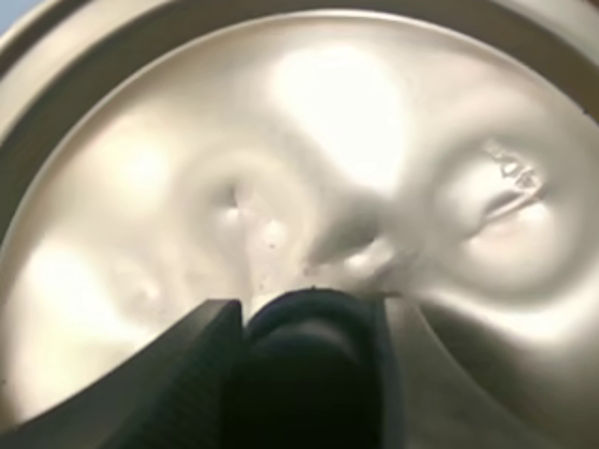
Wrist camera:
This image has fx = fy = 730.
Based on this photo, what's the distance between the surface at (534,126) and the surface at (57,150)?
0.103 m.

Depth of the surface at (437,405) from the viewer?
0.083 m.

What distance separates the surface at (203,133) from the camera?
0.156 m.

